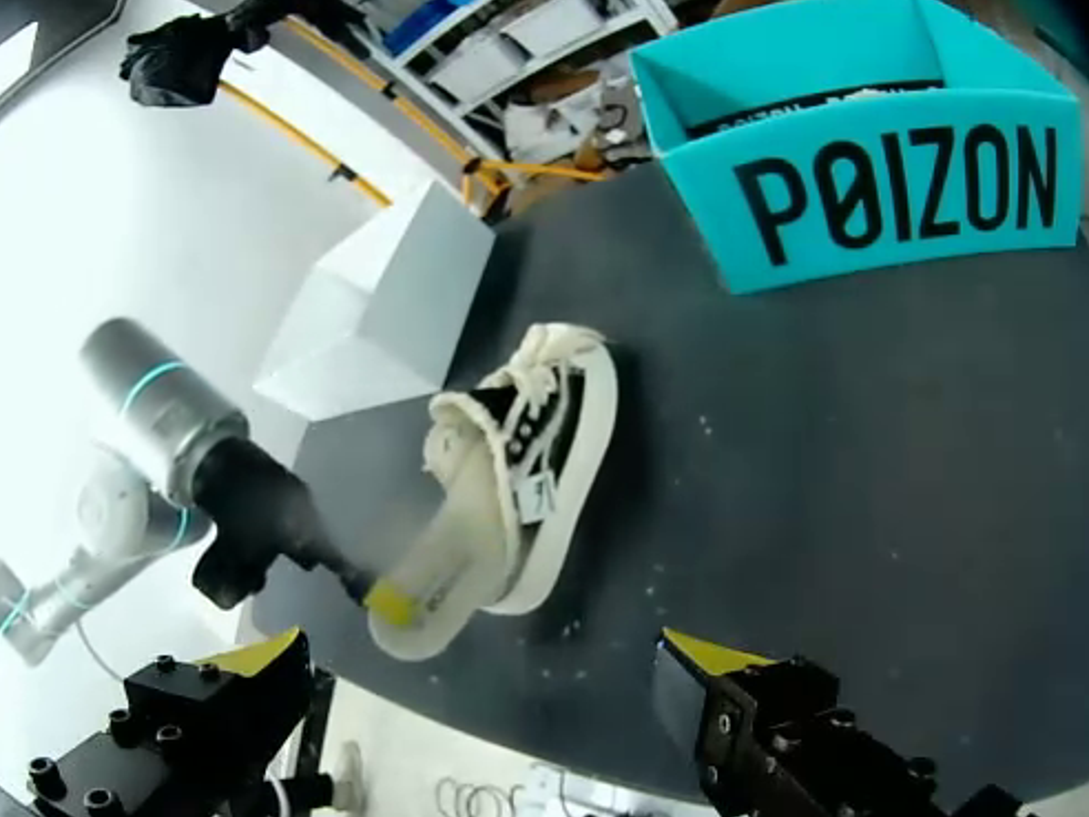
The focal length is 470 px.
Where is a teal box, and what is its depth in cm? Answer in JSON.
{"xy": [780, 218], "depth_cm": 25.3}
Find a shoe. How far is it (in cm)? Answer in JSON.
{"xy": [514, 448], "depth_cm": 33.6}
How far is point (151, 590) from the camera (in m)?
1.24
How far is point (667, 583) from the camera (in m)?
0.30
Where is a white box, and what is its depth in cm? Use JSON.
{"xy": [470, 74], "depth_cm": 161.0}
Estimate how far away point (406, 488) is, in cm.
55.3
